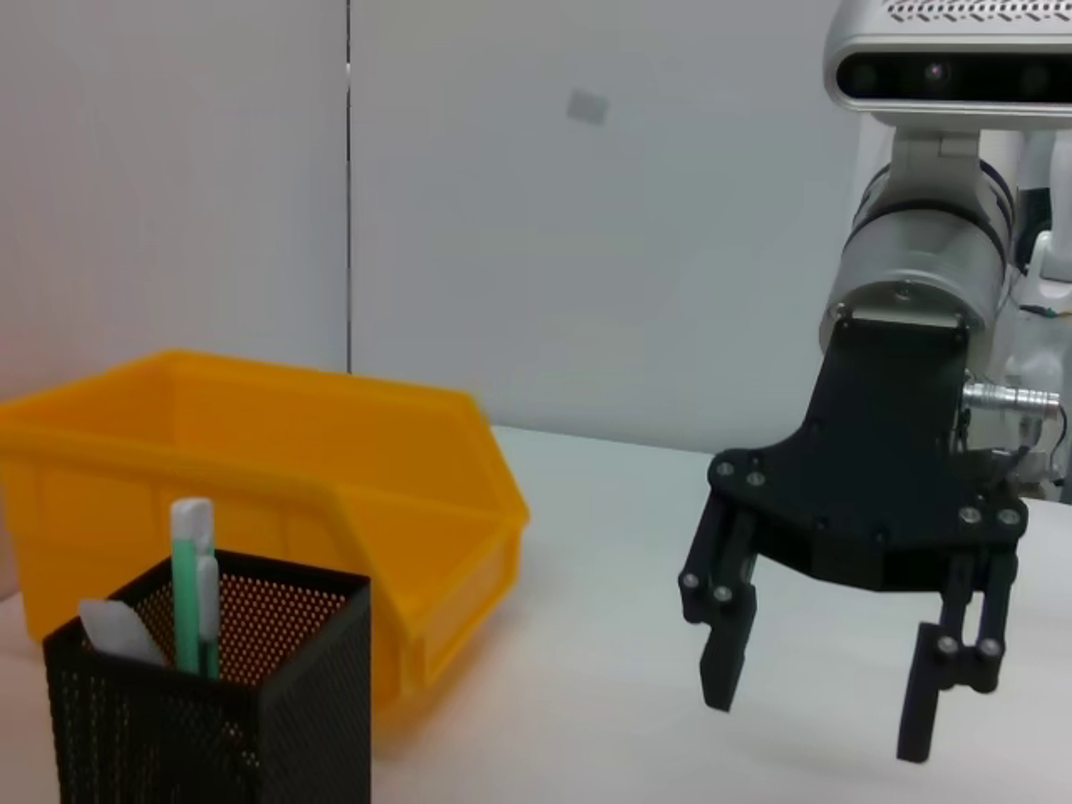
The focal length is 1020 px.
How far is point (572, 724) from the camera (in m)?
0.455
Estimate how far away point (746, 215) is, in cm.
78.6
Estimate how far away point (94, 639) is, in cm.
30.5
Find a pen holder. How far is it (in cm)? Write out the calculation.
Pixel: (210, 706)
Edges: (47, 677), (371, 677)
Apparent size = 371 - 47 = 324 px
Real size ≈ 9.8 cm
Depth = focal length * real size / apparent size = 1020 * 9.8 / 324 = 30.9 cm
